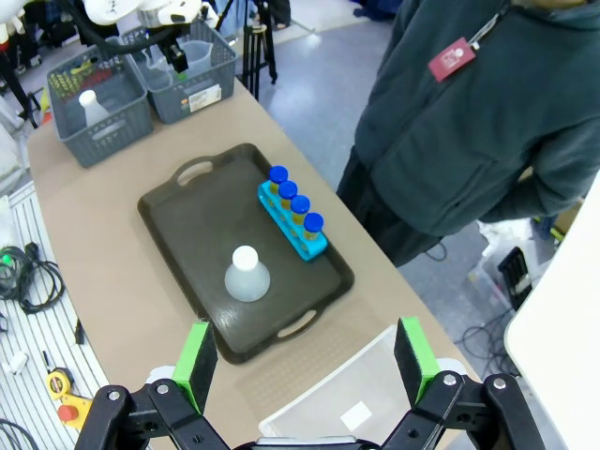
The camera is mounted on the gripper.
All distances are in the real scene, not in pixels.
How much distance lies between the point at [117, 232] and the point at [44, 334], point to point? Round it.
roughly 36 centimetres

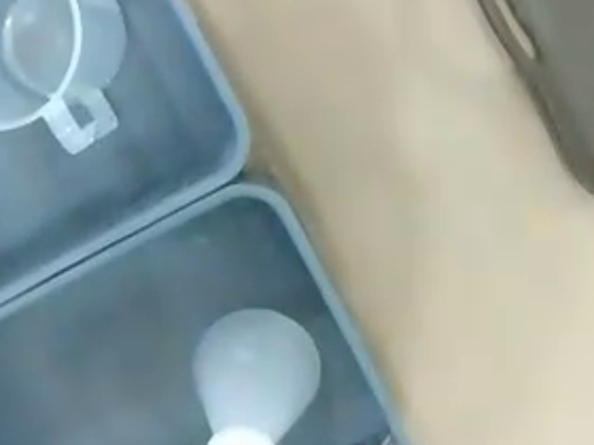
How much distance lies between the point at [344, 32] and the point at [90, 96], point to point? Round it.
roughly 16 centimetres

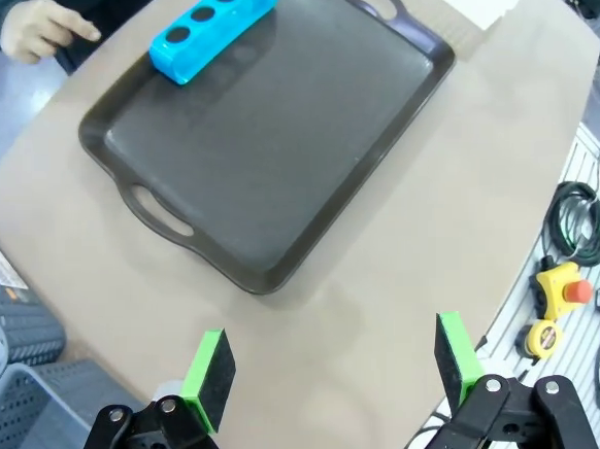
How much distance lies between the point at [209, 76] and the point at [161, 260], point to point? Round it.
roughly 22 centimetres

